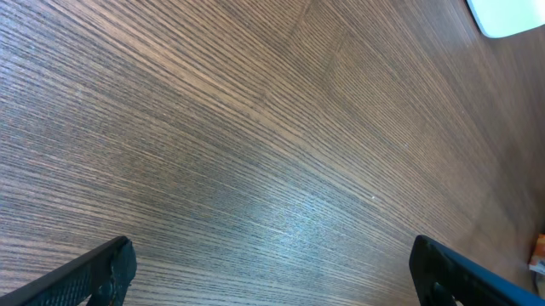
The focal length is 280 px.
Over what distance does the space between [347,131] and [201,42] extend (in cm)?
12.1

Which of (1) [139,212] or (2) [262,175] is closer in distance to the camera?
(1) [139,212]

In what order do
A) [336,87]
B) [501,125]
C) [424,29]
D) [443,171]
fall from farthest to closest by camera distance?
[501,125] → [443,171] → [424,29] → [336,87]

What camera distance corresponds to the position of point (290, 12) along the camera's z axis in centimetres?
17.0

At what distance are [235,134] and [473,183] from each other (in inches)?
13.22

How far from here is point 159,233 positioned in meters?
0.14

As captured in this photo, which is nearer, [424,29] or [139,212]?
[139,212]

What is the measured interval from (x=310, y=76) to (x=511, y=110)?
14.86 inches

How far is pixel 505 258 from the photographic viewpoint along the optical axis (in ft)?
1.46

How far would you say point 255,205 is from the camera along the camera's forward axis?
0.17 metres

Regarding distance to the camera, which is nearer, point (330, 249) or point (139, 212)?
point (139, 212)

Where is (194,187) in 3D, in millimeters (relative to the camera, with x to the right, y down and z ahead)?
(-42, 18, 148)

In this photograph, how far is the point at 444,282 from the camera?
0.08 meters

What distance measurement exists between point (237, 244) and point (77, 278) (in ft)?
0.34

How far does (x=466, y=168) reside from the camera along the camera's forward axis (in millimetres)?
328

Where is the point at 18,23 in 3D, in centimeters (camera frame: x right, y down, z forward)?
(-9.6, -4.9, 10.4)

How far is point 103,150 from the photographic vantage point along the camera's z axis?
12.3cm

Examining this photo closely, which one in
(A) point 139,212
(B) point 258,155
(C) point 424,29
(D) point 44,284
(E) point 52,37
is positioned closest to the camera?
(D) point 44,284

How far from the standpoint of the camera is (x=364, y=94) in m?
0.21

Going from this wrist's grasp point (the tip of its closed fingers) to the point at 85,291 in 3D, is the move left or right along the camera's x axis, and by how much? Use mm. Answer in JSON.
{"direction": "left", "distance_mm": 48}

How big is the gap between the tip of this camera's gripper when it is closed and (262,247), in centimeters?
8.6

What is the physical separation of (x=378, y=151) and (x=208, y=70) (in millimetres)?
155

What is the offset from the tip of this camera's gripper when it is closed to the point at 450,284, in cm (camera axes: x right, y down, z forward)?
(4.9, 0.2, -2.1)

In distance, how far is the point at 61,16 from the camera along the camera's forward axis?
0.11 meters

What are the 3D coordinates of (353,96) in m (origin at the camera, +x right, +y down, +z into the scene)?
(0.061, -0.043, 0.208)

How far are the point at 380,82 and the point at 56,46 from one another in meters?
0.21

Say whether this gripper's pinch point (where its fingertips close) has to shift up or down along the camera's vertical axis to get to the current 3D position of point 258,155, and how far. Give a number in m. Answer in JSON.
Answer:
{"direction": "up", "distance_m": 0.032}
